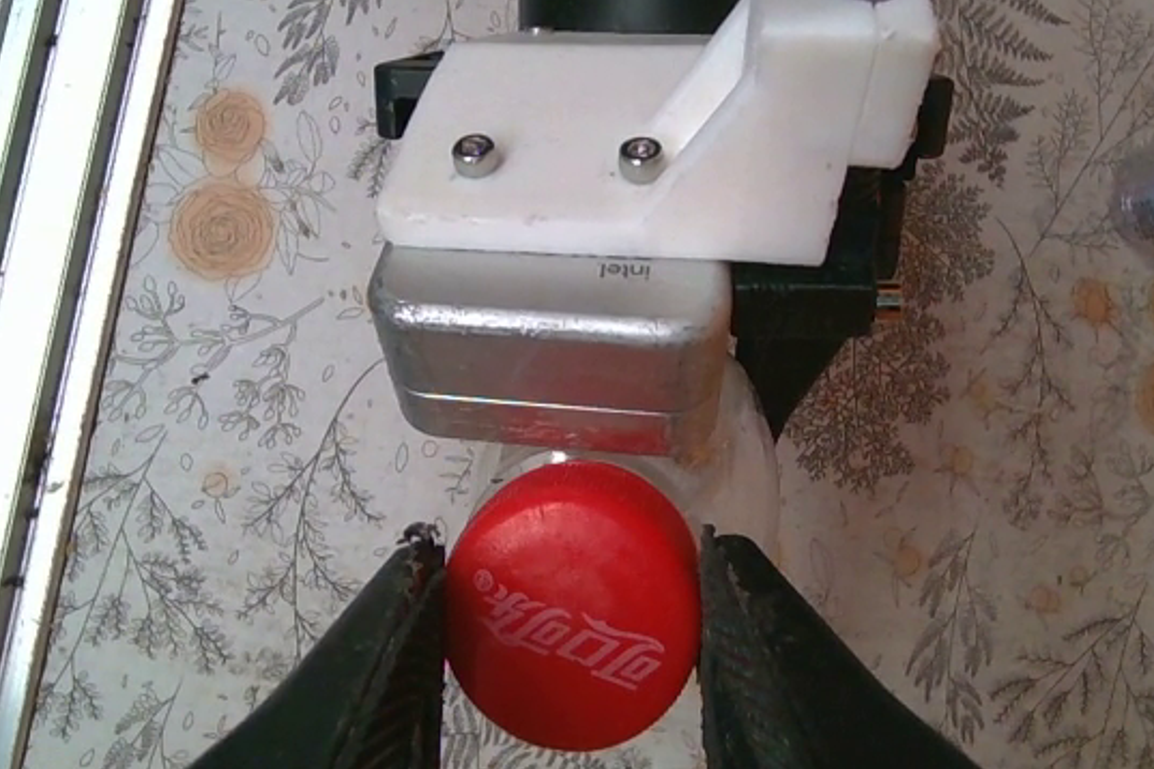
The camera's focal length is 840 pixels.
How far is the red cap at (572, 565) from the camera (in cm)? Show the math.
Real size ≈ 3.3 cm
Edge pixels: (572, 460), (572, 750)
Size in pixels = 750 - 460 = 290 px
Distance = focal length × real size / size in pixels = 840 × 3.3 / 290 = 9.6 cm
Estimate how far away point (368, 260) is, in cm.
32.6
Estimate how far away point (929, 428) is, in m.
0.346
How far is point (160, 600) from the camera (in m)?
0.308
